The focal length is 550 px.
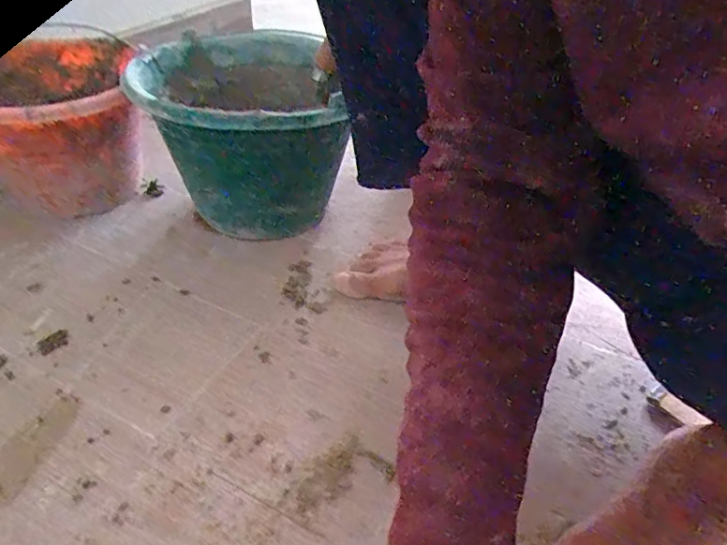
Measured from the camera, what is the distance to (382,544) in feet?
1.263

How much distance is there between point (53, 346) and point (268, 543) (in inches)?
10.80

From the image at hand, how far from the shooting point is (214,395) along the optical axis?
1.537 ft

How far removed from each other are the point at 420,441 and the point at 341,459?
0.644 ft

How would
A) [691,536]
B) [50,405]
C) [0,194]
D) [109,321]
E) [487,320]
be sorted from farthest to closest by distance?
[0,194]
[109,321]
[50,405]
[691,536]
[487,320]

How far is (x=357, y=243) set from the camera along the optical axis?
642 mm

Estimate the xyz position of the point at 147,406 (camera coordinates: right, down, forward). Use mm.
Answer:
(-182, 113, 459)

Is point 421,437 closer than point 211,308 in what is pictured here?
Yes

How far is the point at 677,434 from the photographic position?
45.1 cm

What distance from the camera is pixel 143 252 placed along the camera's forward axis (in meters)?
0.619

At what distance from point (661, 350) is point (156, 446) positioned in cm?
37.9

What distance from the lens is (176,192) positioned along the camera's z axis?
0.720 m

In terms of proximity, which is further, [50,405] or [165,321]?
[165,321]

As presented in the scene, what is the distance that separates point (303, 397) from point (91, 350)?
0.202 m

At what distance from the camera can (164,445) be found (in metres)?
0.431

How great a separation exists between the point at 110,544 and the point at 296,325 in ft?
0.801

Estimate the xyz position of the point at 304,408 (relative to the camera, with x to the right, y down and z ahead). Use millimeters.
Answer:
(-51, 118, 471)

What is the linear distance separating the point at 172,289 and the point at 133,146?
8.32 inches

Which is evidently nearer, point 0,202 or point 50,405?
point 50,405

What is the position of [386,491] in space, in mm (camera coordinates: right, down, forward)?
(18, 167, 416)

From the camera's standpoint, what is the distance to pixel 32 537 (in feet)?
1.225

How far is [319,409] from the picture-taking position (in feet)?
1.544

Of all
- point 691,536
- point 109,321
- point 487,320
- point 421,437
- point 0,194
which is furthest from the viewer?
point 0,194
